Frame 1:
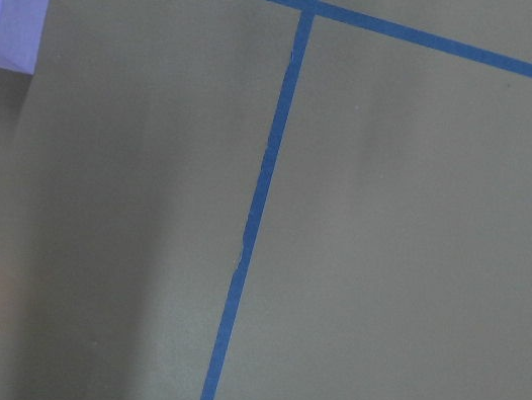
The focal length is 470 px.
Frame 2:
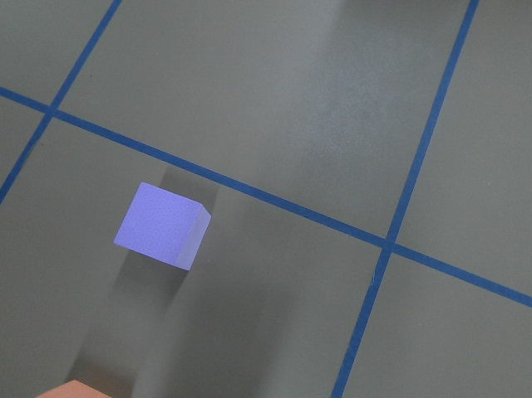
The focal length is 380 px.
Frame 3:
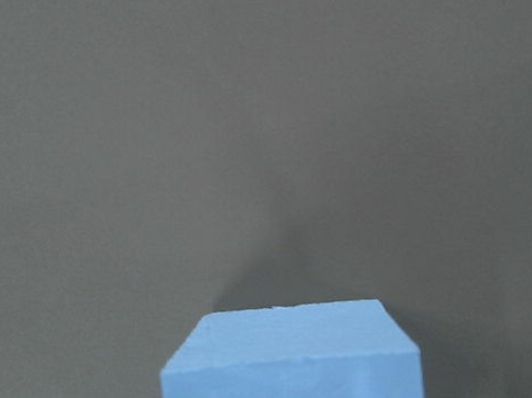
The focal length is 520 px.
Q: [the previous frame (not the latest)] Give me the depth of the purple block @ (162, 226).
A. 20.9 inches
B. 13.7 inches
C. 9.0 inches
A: B
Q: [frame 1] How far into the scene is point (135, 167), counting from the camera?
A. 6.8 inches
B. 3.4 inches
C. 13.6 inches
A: C
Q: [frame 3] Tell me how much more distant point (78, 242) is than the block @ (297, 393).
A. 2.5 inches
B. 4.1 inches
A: A
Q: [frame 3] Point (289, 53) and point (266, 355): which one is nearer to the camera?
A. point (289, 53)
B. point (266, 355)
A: B
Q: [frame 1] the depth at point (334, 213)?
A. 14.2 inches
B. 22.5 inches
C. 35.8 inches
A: A
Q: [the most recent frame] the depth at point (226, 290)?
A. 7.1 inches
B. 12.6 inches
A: A
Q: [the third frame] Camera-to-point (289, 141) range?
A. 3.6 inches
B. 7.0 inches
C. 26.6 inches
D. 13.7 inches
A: B
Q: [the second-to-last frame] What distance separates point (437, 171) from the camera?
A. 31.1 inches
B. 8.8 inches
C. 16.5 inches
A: C
